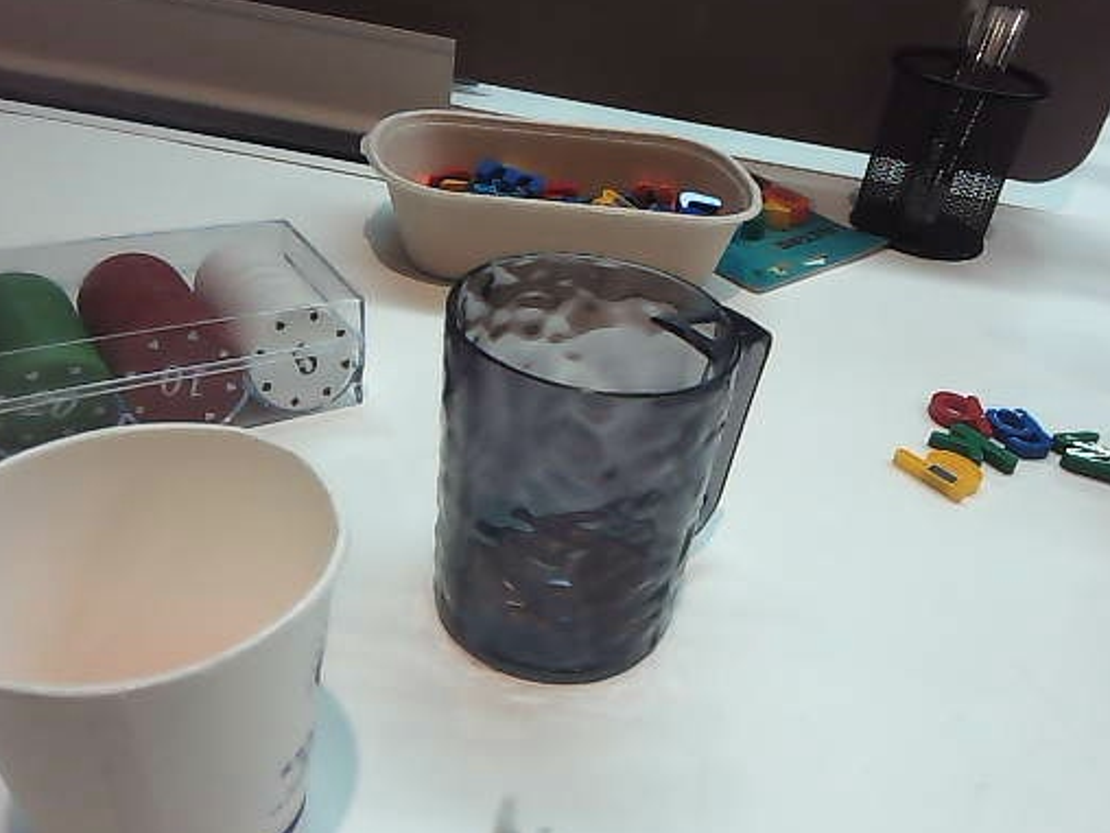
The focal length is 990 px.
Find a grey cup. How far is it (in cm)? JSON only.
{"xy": [582, 466], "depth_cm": 23.3}
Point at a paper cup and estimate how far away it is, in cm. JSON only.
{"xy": [130, 661], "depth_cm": 22.7}
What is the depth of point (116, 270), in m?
0.347
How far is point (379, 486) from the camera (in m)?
0.338
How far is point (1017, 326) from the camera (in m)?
0.528
